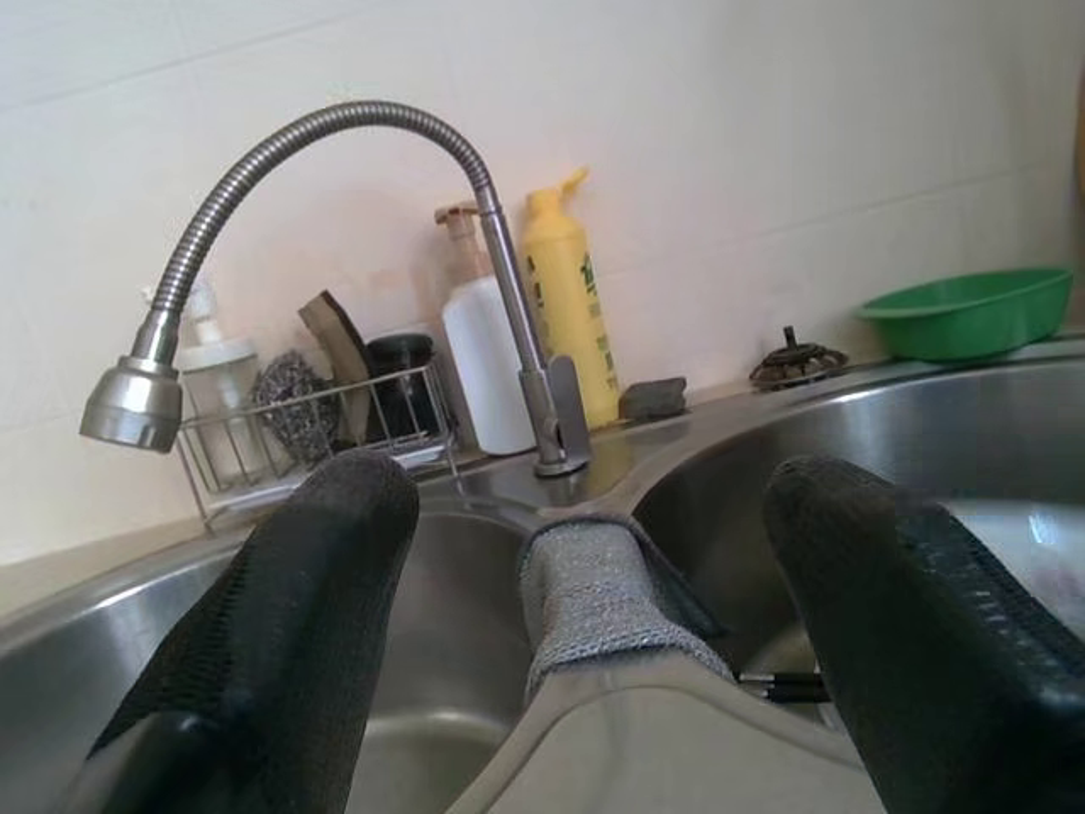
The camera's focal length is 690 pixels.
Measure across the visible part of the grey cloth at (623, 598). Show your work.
Actual size ≈ 7.6 cm
Edge pixels: (525, 610), (688, 591)
Size in the image = √((688 − 525)² + (610 − 591)²) = 164 px
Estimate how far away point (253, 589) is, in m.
0.065
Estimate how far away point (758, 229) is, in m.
0.549
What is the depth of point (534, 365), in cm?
45.3
